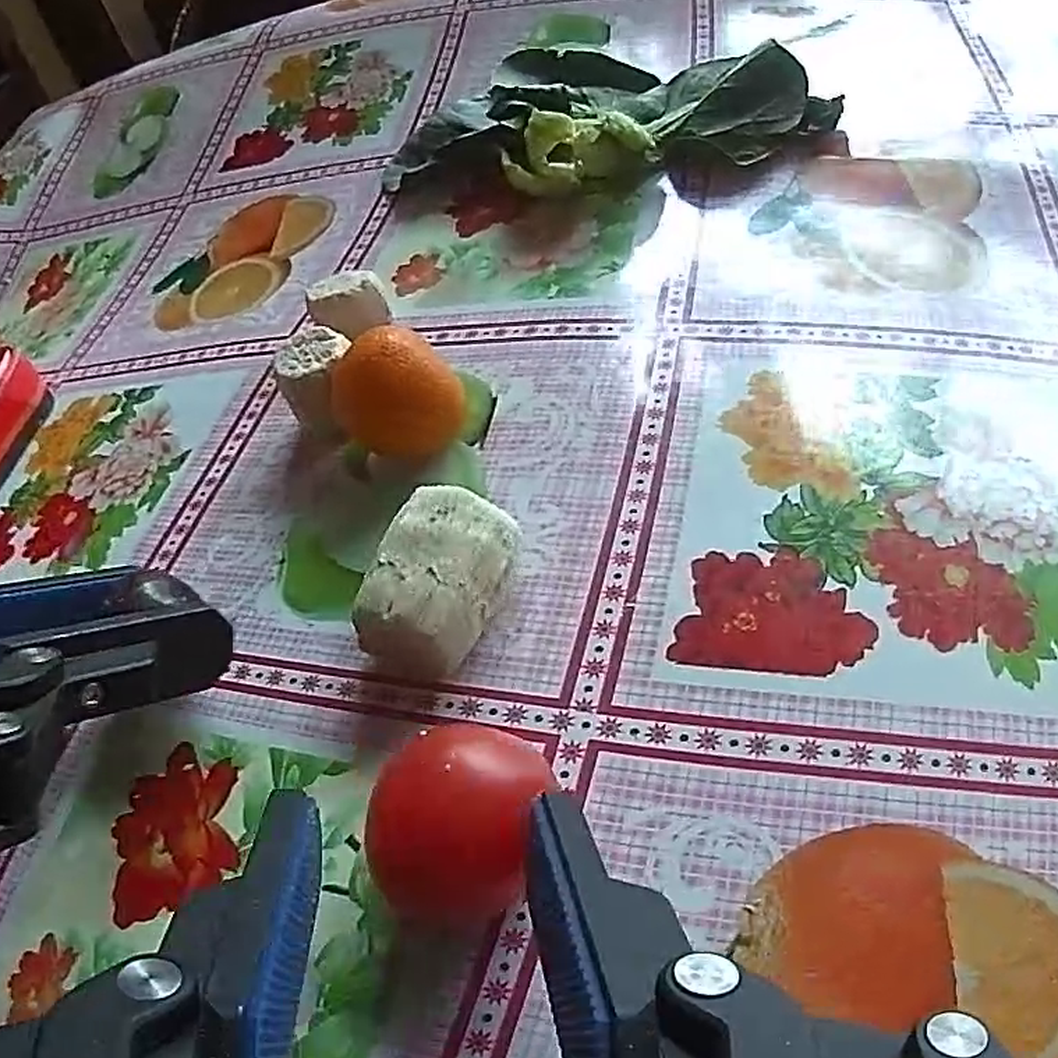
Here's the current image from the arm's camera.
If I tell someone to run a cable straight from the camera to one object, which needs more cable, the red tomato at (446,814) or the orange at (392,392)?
the orange

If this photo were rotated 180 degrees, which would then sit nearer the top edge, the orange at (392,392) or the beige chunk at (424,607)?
the beige chunk

